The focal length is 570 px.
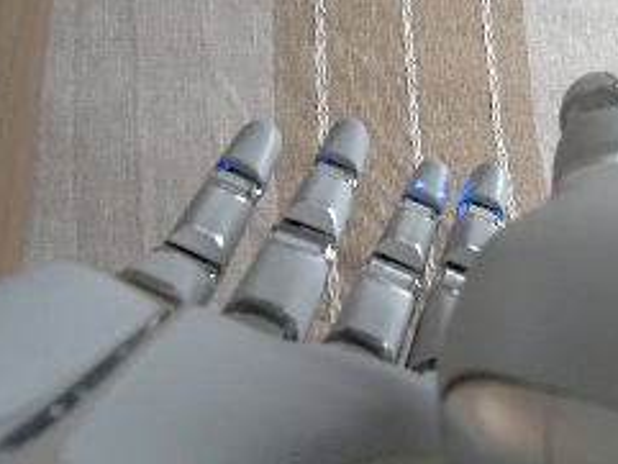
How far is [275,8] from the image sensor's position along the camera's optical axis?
0.69 metres

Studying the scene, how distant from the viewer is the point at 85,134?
25.27 inches

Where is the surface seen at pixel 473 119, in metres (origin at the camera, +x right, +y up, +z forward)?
(0.205, 0.129, 0.674)

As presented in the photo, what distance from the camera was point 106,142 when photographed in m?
0.64

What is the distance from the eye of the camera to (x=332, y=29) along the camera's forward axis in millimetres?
684

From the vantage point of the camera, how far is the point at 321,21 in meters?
0.69

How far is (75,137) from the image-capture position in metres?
0.64

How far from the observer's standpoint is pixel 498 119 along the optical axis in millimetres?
677

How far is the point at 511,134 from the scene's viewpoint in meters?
0.67

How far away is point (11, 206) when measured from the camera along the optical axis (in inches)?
22.77

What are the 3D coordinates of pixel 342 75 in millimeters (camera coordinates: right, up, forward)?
(44, 171, 673)
